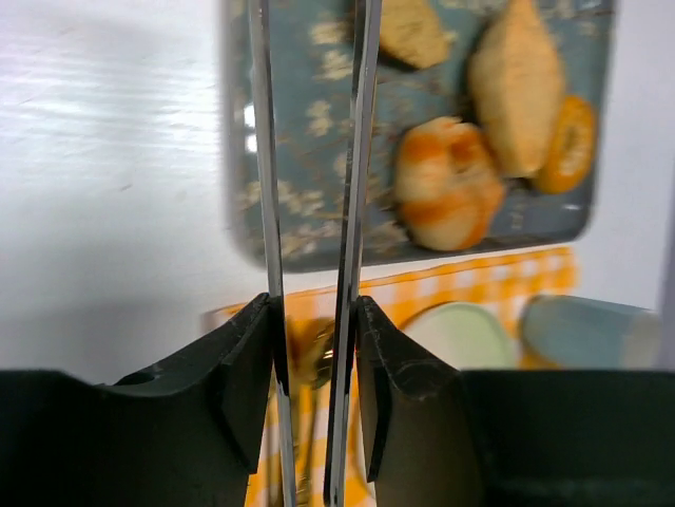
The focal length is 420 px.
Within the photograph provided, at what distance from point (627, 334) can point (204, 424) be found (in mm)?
426

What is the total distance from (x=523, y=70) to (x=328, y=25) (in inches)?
6.48

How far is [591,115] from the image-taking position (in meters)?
0.414

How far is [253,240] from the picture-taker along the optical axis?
288 millimetres

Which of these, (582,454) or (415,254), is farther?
(415,254)

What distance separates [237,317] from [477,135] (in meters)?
0.304

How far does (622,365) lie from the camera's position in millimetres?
378

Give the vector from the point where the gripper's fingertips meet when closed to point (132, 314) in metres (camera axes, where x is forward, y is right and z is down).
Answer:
(0.104, -0.116, 0.018)

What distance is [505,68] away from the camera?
0.327 m

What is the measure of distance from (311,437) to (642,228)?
23.21 inches

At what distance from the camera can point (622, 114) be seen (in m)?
0.534

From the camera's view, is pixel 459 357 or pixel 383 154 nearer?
pixel 383 154

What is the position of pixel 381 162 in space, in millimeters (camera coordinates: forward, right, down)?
(330, 41, -76)

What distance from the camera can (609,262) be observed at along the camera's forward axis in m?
0.570

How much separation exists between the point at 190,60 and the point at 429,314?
27.5 cm

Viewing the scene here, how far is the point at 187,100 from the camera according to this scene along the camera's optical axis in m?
0.251

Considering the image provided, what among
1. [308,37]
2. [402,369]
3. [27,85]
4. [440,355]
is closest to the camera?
[402,369]

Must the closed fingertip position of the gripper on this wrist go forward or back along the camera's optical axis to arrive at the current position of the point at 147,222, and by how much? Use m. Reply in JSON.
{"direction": "forward", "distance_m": 0.101}

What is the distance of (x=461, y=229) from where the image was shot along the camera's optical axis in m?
0.328

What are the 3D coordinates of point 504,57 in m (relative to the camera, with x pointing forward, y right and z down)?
(0.327, 0.140, -0.159)

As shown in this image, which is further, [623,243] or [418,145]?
[623,243]

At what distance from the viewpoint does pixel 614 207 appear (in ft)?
1.833

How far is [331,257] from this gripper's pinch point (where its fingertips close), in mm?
172

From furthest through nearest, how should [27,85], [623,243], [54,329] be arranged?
[623,243] → [54,329] → [27,85]

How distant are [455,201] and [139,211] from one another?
0.733ft

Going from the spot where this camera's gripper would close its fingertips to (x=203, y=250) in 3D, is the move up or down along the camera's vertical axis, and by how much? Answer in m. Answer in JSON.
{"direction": "up", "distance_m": 0.021}

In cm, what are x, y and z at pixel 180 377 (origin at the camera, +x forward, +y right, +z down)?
(7.6, -2.7, 2.2)
